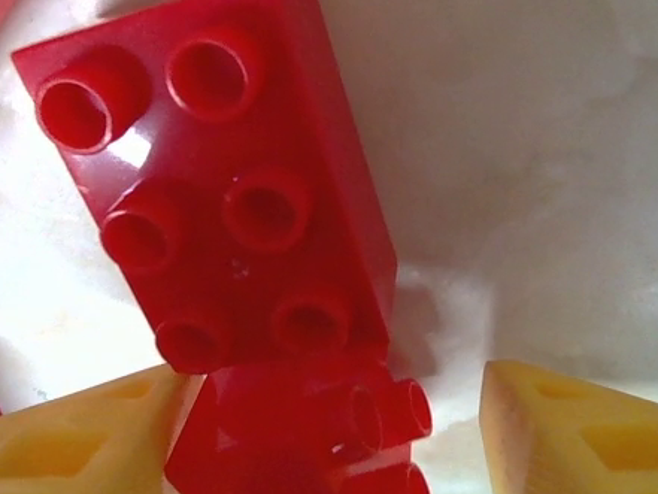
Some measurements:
Is the larger red brick @ (229, 208) less than 0.09m from where the fingers end? Answer yes or no. -> yes
How far are the gripper fingertips from the small red brick @ (303, 452)? Roughly is fine. Answer in a sentence. -> The gap between the jaw tips and the small red brick @ (303, 452) is about 0.02m.
